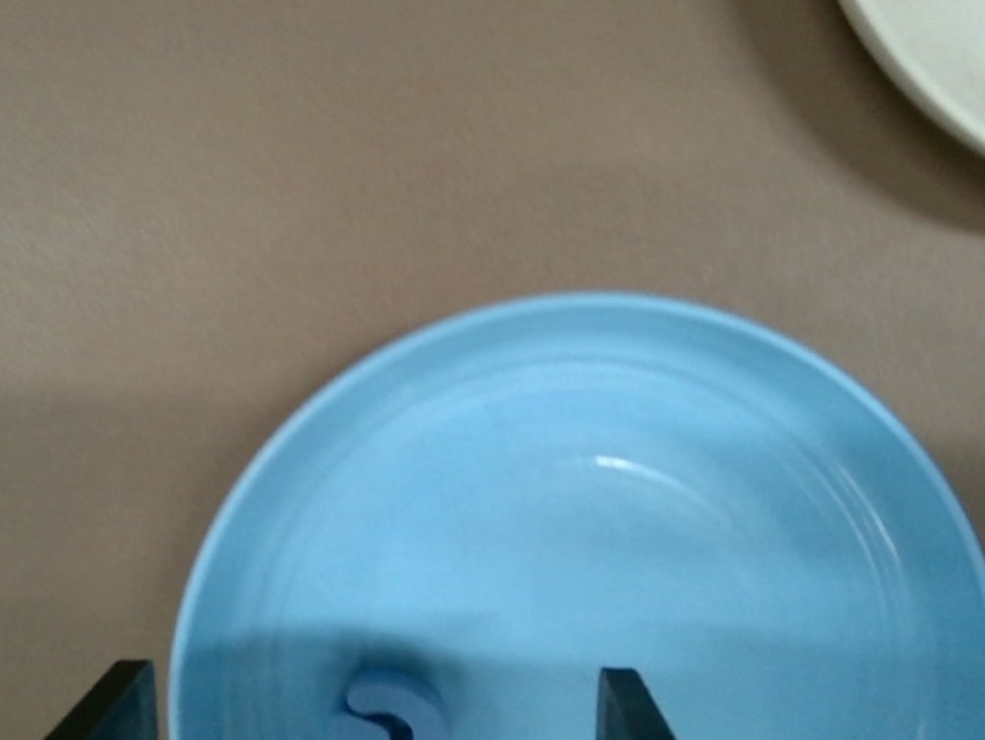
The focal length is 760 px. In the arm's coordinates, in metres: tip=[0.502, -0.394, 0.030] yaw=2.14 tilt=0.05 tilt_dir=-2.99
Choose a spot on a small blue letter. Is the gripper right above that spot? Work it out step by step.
Small blue letter: pixel (391, 727)
Going straight down, the gripper lands at: (383, 652)
Error right in the image ≈ 0.002 m
Error up in the image ≈ -0.019 m
Image right, in the arm's axes = (cos(yaw), sin(yaw)) = (cos(2.14), sin(2.14)) = (-0.539, 0.842)
Image up, in the arm's axes = (-sin(yaw), cos(yaw)) = (-0.842, -0.539)
Move = error right × image right + error up × image up = 0.002 × (-0.539, 0.842) + (-0.019) × (-0.842, -0.539) = (0.015, 0.012) m
Goal = tip + move = (0.502, -0.394) + (0.015, 0.012) = (0.517, -0.382) m
Distance to move = √(0.015² + 0.012²) = 0.019 m
Lined up (within 0.02 m)? 0.019 < 0.02, so yes
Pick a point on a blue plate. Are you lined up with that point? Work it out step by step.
Blue plate: pixel (732, 528)
Going straight down, the gripper lands at: (383, 652)
Error right in the image ≈ 0.091 m
Error up in the image ≈ 0.031 m
Image right, in the arm's axes = (cos(yaw), sin(yaw)) = (cos(2.14), sin(2.14)) = (-0.539, 0.842)
Image up, in the arm's axes = (-sin(yaw), cos(yaw)) = (-0.842, -0.539)
Move = error right × image right + error up × image up = 0.091 × (-0.539, 0.842) + 0.031 × (-0.842, -0.539) = (-0.075, 0.060) m
Goal = tip + move = (0.502, -0.394) + (-0.075, 0.060) = (0.427, -0.334) m
Distance to move = √((-0.075)² + 0.060²) = 0.096 m
Lined up (within 0.02 m)? 0.096 ≥ 0.02, so no
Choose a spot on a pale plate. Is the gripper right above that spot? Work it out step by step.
Pale plate: pixel (966, 40)
Going straight down, the gripper lands at: (383, 652)
Error right in the image ≈ 0.149 m
Error up in the image ≈ 0.151 m
Image right, in the arm's axes = (cos(yaw), sin(yaw)) = (cos(2.14), sin(2.14)) = (-0.539, 0.842)
Image up, in the arm's axes = (-sin(yaw), cos(yaw)) = (-0.842, -0.539)
Move = error right × image right + error up × image up = 0.149 × (-0.539, 0.842) + 0.151 × (-0.842, -0.539) = (-0.207, 0.044) m
Goal = tip + move = (0.502, -0.394) + (-0.207, 0.044) = (0.295, -0.350) m
Distance to move = √((-0.207)² + 0.044²) = 0.212 m
Lined up (within 0.02 m)? 0.212 ≥ 0.02, so no
